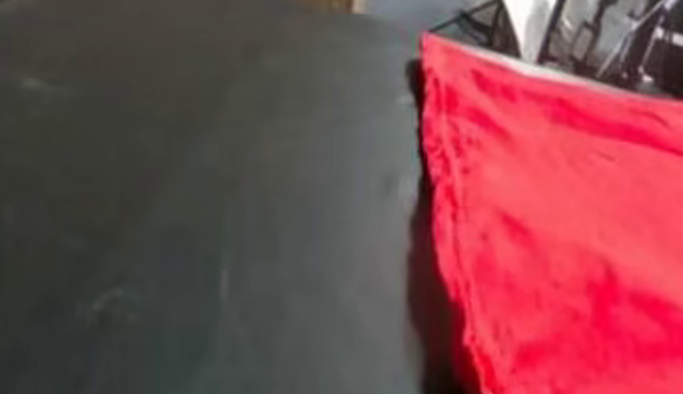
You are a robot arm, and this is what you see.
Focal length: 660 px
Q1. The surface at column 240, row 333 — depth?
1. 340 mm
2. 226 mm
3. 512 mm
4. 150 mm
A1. 2

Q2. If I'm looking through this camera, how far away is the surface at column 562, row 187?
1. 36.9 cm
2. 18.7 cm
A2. 1

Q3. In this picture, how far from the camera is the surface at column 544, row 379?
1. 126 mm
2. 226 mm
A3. 2

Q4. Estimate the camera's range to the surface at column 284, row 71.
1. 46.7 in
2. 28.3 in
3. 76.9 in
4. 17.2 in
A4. 4

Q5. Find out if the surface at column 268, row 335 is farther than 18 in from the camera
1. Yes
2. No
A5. 2

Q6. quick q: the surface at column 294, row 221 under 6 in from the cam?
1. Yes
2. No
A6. 2

